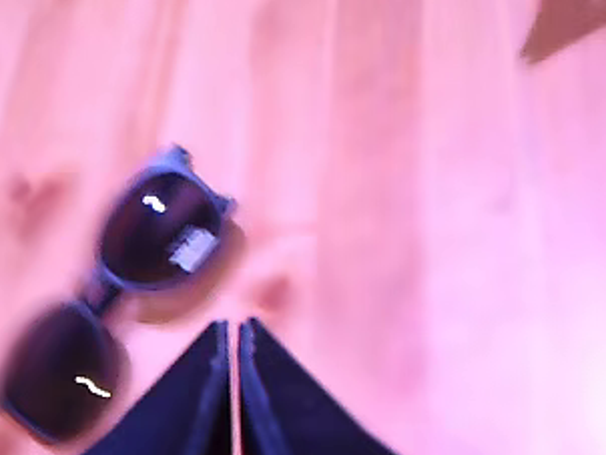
Q1. I need the depth offset of the spot at <17, 179> relative to the spot at <576, 93>, please. Tell me briefly.
A1. I'd say 0.158 m.

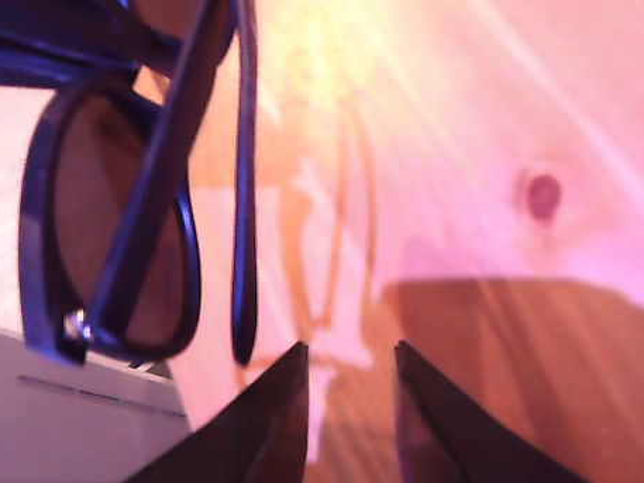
Q2. I need the depth offset of the spot at <207, 206> relative to the spot at <106, 21>, please. Tell me briefly.
A2. I'd say 0.133 m.

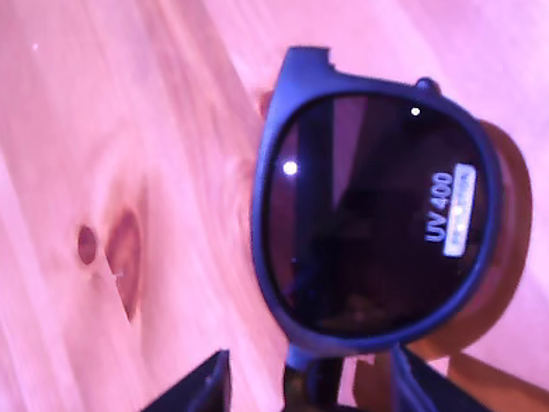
Q3. I need the depth offset of the spot at <45, 200> relative to the spot at <194, 220>, please. Tell me briefly.
A3. I'd say 0.064 m.

